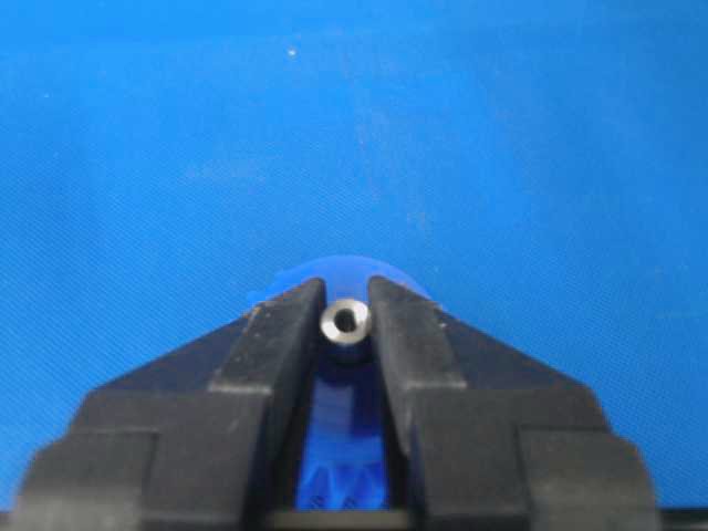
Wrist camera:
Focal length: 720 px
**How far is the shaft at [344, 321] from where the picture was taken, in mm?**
About 155 mm.

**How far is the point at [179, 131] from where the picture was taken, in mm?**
About 243 mm.

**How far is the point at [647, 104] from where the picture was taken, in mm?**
About 263 mm.

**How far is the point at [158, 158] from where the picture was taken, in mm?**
About 236 mm.

